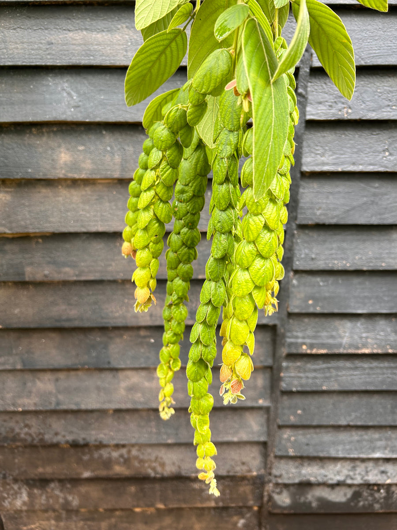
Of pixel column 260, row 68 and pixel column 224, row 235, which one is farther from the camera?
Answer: pixel column 224, row 235
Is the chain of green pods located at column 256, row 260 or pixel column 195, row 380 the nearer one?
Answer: the chain of green pods located at column 256, row 260
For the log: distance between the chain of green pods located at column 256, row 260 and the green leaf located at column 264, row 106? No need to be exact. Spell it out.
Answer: nine centimetres
